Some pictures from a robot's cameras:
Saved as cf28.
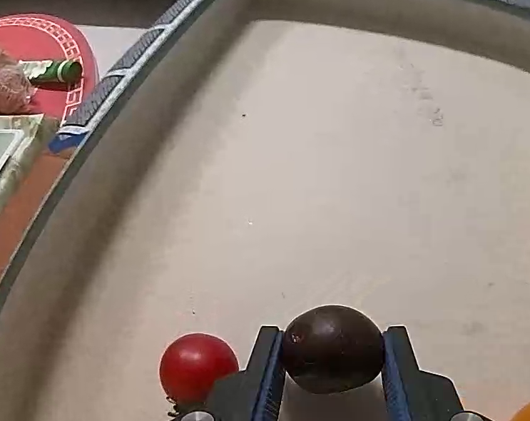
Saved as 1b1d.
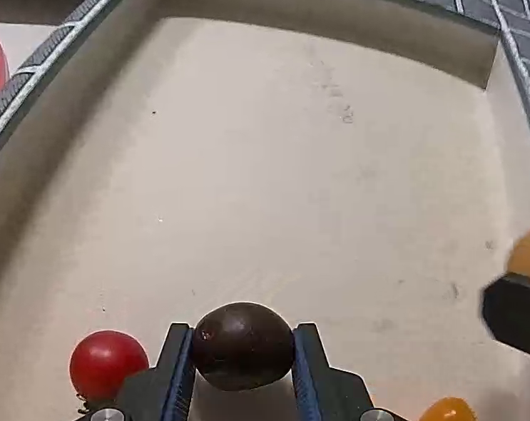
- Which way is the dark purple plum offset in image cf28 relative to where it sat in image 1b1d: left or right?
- right
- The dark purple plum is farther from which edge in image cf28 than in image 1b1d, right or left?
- left
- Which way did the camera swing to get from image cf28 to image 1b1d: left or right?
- right
